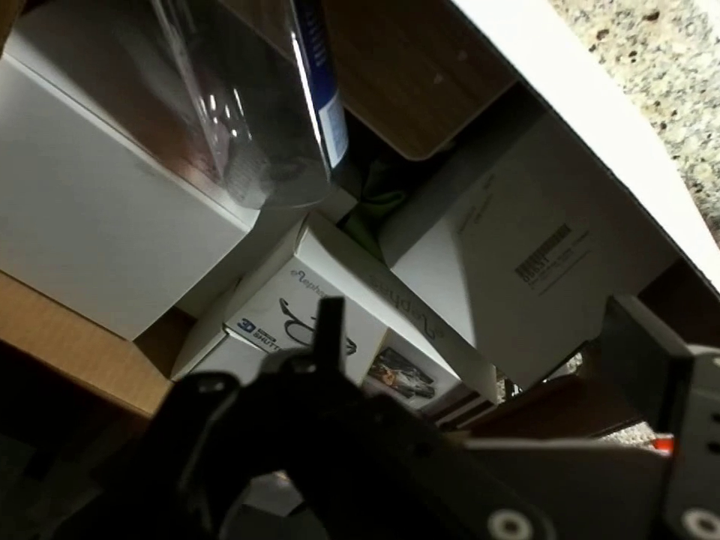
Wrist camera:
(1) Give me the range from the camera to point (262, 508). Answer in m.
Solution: Approx. 1.468 meters.
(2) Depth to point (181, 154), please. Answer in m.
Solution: Approx. 0.290 meters.
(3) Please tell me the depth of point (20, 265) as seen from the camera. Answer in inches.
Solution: Approx. 13.4 inches.
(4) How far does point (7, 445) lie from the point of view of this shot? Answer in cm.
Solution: Approx. 298.3 centimeters.
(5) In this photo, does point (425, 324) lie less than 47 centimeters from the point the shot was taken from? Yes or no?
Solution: Yes.
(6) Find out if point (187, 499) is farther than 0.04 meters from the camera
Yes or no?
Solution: Yes.
